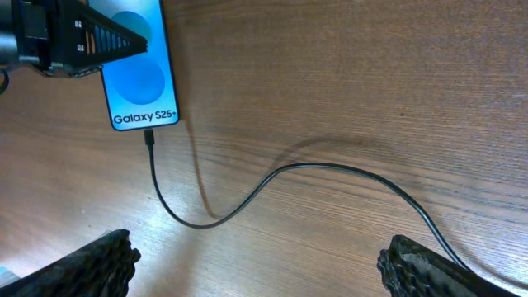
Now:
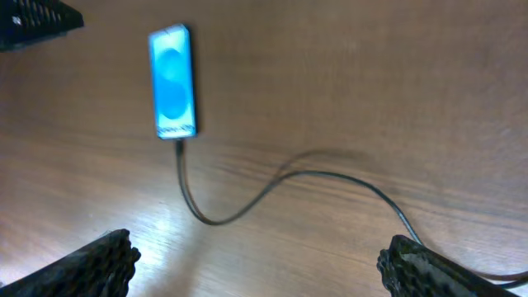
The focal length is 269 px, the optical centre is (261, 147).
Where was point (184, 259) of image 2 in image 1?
[180, 257]
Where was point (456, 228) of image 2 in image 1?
[496, 230]
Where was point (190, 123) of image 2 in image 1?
[170, 108]
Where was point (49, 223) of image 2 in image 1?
[47, 219]
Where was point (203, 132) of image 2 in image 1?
[185, 118]
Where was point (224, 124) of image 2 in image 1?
[210, 108]
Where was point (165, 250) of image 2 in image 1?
[159, 247]
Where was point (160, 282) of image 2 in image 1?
[158, 279]
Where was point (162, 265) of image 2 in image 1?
[157, 262]
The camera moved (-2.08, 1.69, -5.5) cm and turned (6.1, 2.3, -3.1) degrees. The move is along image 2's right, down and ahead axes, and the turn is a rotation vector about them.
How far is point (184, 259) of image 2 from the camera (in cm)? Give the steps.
Match in image 1: (180, 257)
Lens distortion: small
With the camera's turn undone = (180, 257) rotated by (-6.1, -2.3, 3.1) degrees = (157, 289)
Shift in y = 289 − 259 = 30 px
Pixels from centre = 289 − 147 = 142 px
Depth = (focal length × move down − pixels from centre × move ahead) / shift = (269 × 1.69 − 142 × (-5.5)) / 30 = (454.61 − (-781)) / 30 = 1235.61 / 30 = 41.2 cm
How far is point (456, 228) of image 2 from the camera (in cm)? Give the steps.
Match in image 1: (496, 230)
Lens distortion: small
With the camera's turn undone = (496, 230) rotated by (-6.1, -2.3, 3.1) degrees = (481, 272)
Shift in y = 272 − 228 = 44 px
Pixels from centre = 272 − 147 = 125 px
Depth = (focal length × move down − pixels from centre × move ahead) / shift = (269 × 1.69 − 125 × (-5.5)) / 44 = (454.61 − (-687.5)) / 44 = 1142.11 / 44 = 26.0 cm
